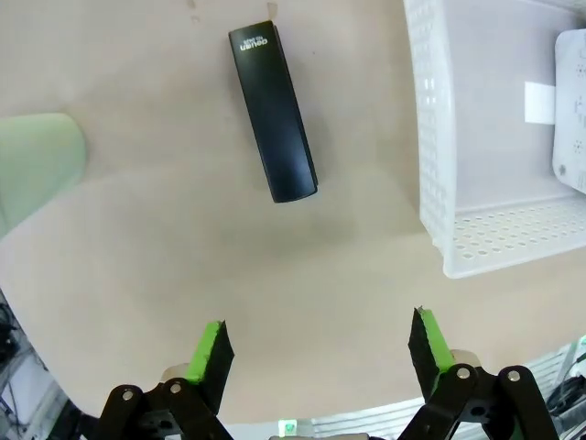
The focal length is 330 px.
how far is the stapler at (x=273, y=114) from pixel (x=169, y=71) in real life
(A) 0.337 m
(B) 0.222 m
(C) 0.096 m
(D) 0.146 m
C
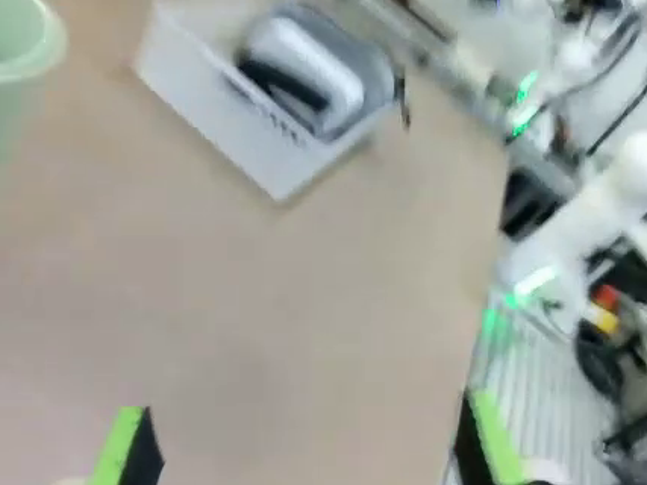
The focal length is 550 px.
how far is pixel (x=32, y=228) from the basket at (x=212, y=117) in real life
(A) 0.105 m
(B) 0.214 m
B
